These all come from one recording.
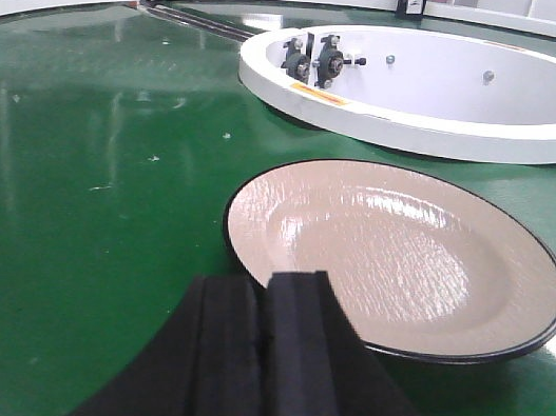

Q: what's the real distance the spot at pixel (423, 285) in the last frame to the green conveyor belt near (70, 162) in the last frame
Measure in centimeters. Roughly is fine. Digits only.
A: 33
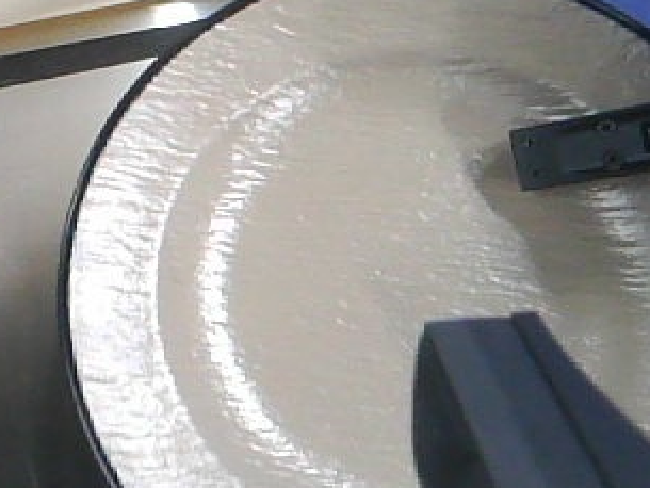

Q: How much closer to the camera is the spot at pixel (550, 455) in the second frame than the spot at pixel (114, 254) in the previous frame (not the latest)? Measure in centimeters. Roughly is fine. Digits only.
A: 28
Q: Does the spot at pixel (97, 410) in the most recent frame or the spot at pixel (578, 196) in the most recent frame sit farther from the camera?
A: spot at pixel (578, 196) in the most recent frame
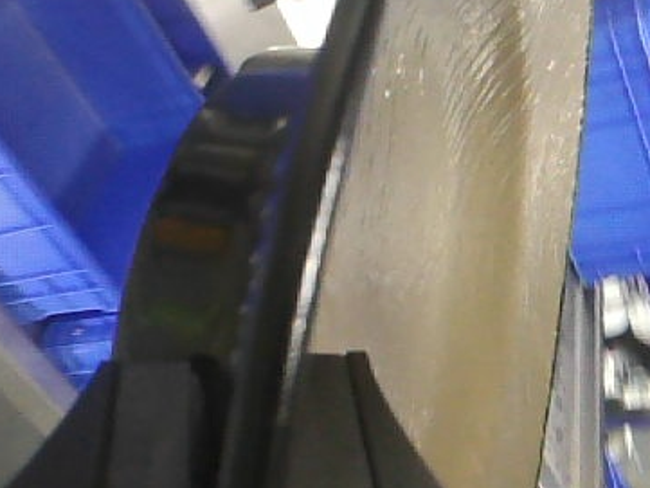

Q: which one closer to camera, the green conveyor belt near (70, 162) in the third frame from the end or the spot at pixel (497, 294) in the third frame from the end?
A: spot at pixel (497, 294) in the third frame from the end
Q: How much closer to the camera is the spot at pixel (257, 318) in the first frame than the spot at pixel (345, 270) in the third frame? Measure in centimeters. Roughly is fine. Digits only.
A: 6
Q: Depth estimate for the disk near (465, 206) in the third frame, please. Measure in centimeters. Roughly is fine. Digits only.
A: 22
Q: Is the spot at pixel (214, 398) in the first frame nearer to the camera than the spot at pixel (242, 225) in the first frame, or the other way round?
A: spot at pixel (214, 398) in the first frame
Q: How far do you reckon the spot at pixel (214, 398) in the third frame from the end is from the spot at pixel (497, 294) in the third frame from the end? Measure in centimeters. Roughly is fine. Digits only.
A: 30
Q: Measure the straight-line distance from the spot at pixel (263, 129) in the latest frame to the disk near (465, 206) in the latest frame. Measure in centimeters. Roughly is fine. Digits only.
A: 12
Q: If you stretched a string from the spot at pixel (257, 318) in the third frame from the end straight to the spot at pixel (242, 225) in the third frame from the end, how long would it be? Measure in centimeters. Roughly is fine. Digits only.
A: 25
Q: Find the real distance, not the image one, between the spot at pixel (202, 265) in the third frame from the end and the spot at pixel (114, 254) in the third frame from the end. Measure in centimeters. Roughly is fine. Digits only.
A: 6
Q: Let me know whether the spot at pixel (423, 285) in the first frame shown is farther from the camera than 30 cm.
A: yep
